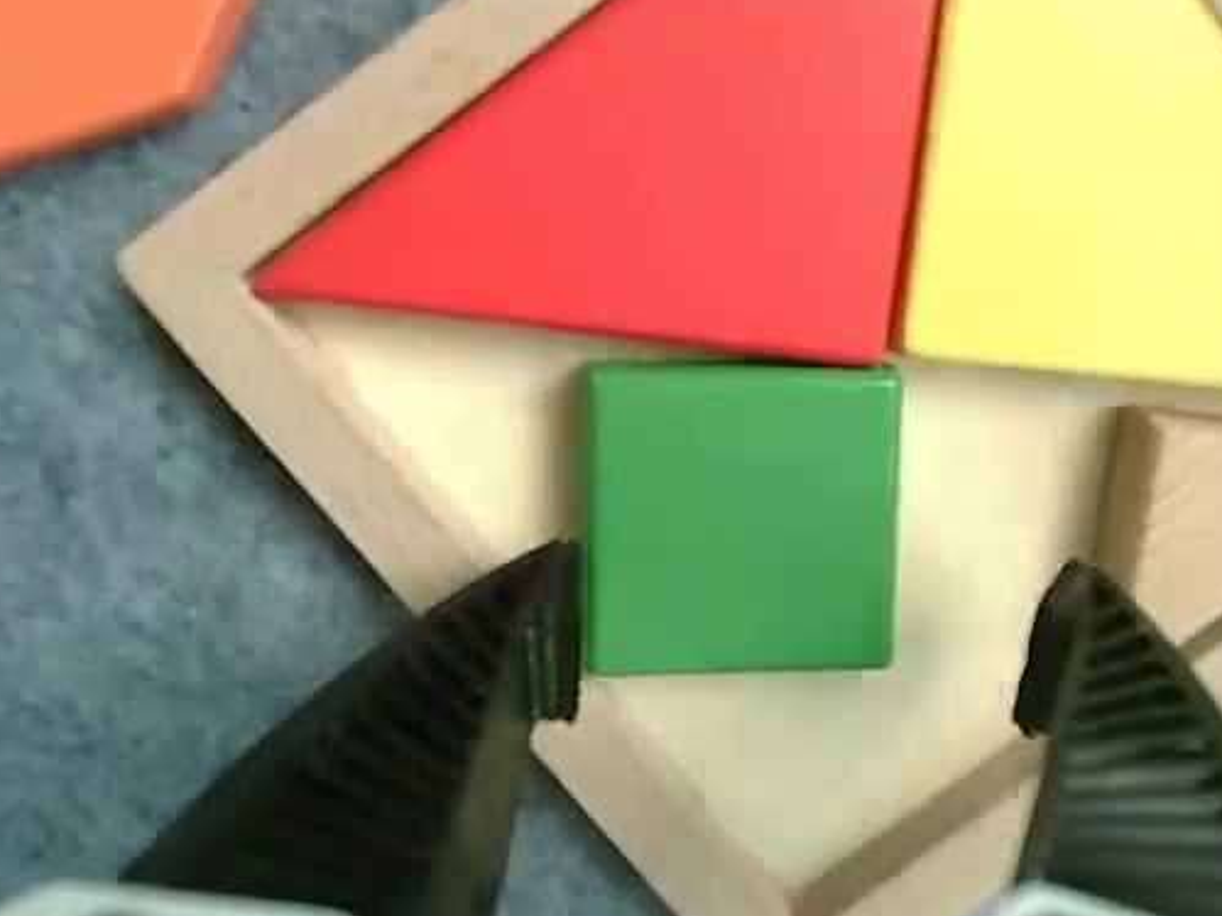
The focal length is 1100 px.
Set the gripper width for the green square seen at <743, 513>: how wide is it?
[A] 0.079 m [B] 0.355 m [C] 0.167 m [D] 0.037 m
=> D
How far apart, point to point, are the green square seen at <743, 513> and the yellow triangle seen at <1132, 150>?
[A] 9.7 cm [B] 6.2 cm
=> B
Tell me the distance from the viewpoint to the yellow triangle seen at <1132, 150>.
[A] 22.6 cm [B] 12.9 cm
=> B
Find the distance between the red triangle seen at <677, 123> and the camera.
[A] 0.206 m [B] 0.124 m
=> B
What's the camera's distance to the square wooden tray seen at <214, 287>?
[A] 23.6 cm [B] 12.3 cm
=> B
